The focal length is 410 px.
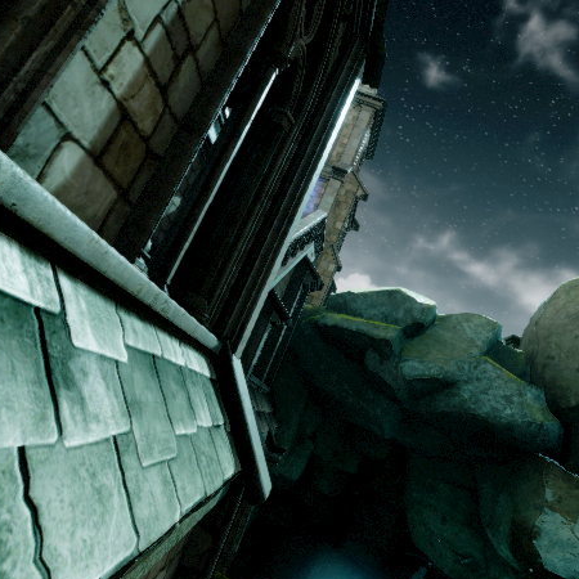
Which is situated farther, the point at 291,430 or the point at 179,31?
the point at 291,430

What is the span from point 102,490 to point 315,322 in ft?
48.3

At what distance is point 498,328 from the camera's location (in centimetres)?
1379

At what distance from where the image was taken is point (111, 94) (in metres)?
2.15

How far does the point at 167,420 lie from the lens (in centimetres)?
274

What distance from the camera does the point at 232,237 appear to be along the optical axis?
185 inches

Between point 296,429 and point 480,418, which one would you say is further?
point 296,429

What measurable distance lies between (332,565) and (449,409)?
49.4 feet

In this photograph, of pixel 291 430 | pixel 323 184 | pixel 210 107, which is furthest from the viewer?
pixel 323 184

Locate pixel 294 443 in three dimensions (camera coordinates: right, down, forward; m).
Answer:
(0.25, 6.34, 16.85)

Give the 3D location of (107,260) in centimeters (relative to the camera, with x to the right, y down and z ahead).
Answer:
(-91, -14, 220)

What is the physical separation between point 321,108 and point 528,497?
12090 millimetres

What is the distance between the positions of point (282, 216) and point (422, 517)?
15722 mm

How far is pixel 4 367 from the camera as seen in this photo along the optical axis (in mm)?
1404

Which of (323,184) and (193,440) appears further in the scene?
(323,184)

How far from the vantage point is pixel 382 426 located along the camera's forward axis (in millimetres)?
14370

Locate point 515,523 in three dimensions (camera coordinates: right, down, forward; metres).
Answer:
(6.59, 6.82, 11.20)

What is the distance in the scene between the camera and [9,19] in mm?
1485

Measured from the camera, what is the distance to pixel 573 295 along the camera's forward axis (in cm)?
1259

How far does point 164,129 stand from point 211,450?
100 inches

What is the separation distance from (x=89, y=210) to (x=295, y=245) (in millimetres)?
10321

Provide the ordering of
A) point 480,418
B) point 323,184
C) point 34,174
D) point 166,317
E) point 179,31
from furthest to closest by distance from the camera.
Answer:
point 323,184, point 480,418, point 166,317, point 179,31, point 34,174

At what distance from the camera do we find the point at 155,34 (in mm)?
2288
